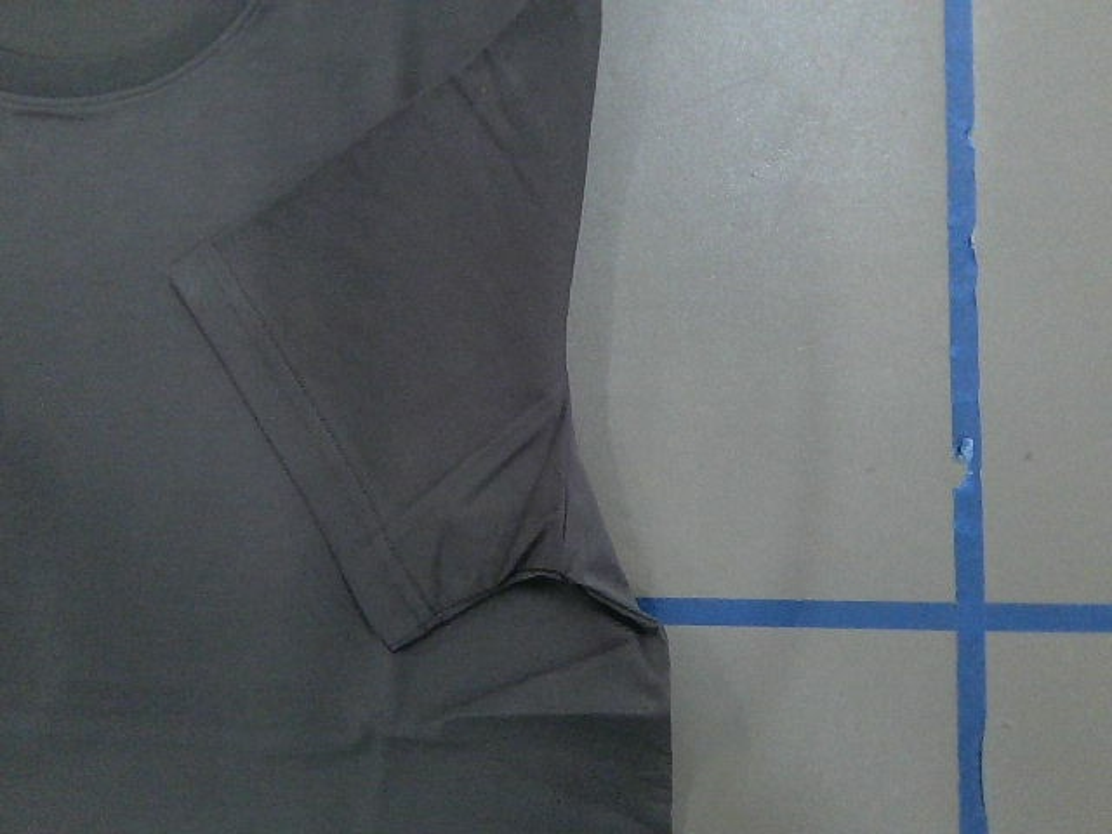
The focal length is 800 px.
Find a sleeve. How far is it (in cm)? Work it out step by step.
Position in the image: (379, 313)
Endpoints: (382, 123), (430, 629)
Apparent span = √((430 − 382)² + (629 − 123)²) = 508 px
Actual span ≈ 19.8 cm
Depth = focal length × actual span / apparent span = 800 × 19.8 / 508 = 31.2 cm
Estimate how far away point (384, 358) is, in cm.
31.0
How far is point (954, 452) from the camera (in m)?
0.289
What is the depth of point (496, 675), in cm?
29.8
